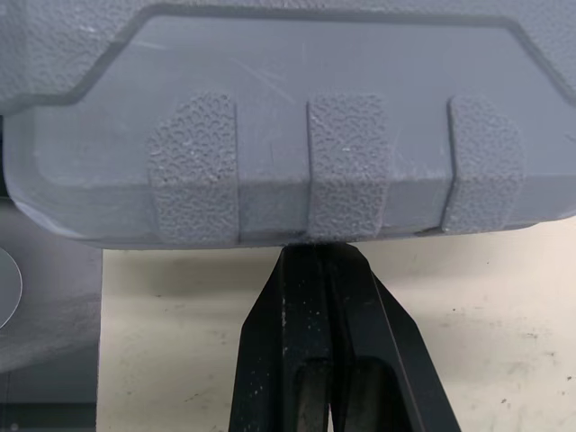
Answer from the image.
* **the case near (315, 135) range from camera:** 5.7 centimetres
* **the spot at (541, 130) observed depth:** 6.1 centimetres
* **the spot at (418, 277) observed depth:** 10.9 centimetres
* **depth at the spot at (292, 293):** 6.6 centimetres
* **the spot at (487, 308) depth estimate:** 11.1 centimetres
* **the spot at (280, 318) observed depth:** 6.3 centimetres
